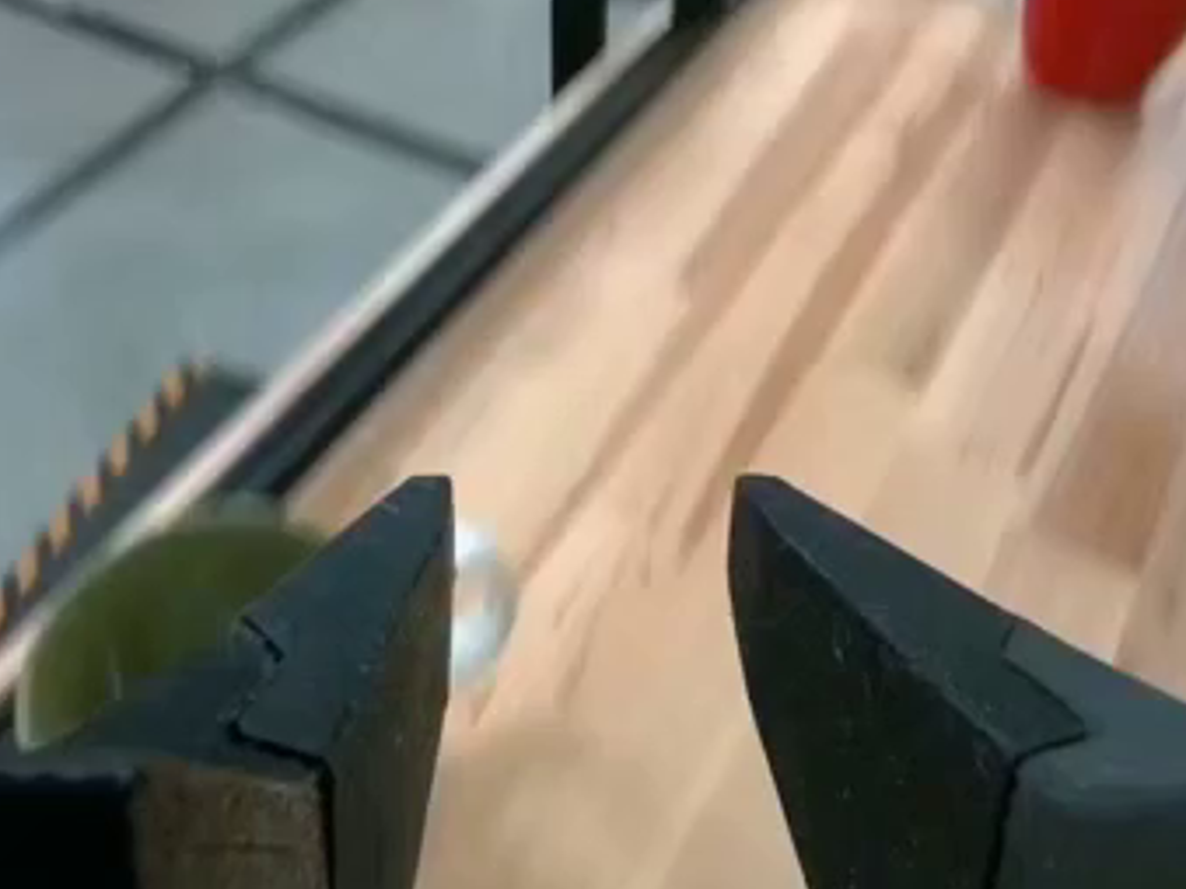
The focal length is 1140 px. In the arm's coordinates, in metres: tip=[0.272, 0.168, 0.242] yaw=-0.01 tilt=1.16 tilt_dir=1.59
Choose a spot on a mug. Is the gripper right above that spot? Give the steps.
Mug: pixel (166, 610)
Going straight down, the gripper lands: below the image
Gap right in the image ~ -0.120 m
Gap up in the image ~ 0.110 m
Image right, in the arm's axes = (cos(yaw), sin(yaw)) = (cos(-0.01), sin(-0.01)) = (1.000, -0.010)
Image up, in the arm's axes = (-sin(yaw), cos(yaw)) = (0.010, 1.000)
Move = gap right * image right + gap up * image up = -0.120 * (1.000, -0.010) + 0.110 * (0.010, 1.000) = (-0.119, 0.111) m
Goal = tip + move = (0.272, 0.168) + (-0.119, 0.111) = (0.153, 0.279) m
Length of the move = sqrt((-0.119)**2 + 0.111**2) = 0.163 m
Lined up (within 0.02 m)? 0.163 >= 0.02, so no
